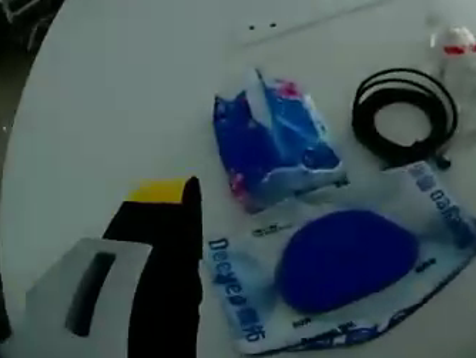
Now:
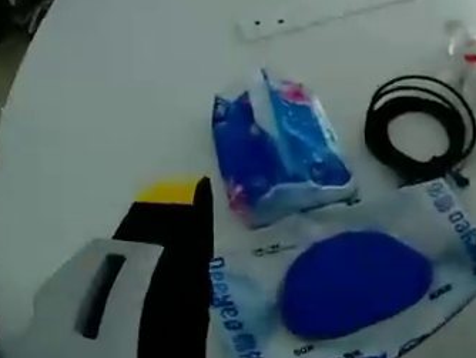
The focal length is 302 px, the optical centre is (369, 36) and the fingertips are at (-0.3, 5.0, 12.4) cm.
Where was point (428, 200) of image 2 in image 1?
[410, 180]
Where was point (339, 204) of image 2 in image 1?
[330, 186]
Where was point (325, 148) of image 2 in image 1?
[316, 138]
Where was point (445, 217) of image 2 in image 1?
[427, 195]
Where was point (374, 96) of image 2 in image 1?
[358, 89]
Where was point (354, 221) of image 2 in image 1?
[343, 202]
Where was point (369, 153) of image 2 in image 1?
[357, 140]
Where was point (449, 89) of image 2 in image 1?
[430, 79]
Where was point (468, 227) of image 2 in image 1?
[448, 204]
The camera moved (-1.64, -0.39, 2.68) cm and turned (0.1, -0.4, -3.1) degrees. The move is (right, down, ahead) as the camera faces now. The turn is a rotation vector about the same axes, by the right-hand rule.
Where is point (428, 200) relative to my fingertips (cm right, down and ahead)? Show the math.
In image 1: (410, 180)
Lens distortion: too large to triangulate
Depth ~ 22.0 cm
Right of the camera ~ 4.8 cm
Down from the camera ~ 13.6 cm
From the fingertips = (right, down, depth) - fingertips = (4.8, 13.6, 22.0) - (-0.3, 5.0, 12.4) = (5.1, 8.6, 9.6) cm
Would closing now pinch that exact spot? no
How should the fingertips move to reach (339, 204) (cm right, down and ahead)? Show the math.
In image 1: (330, 186)
Lens distortion: too large to triangulate
Depth ~ 21.9 cm
Right of the camera ~ -2.5 cm
Down from the camera ~ 13.8 cm
From the fingertips = (right, down, depth) - fingertips = (-2.5, 13.8, 21.9) - (-0.3, 5.0, 12.4) = (-2.2, 8.8, 9.5) cm
Would closing now pinch that exact spot? no
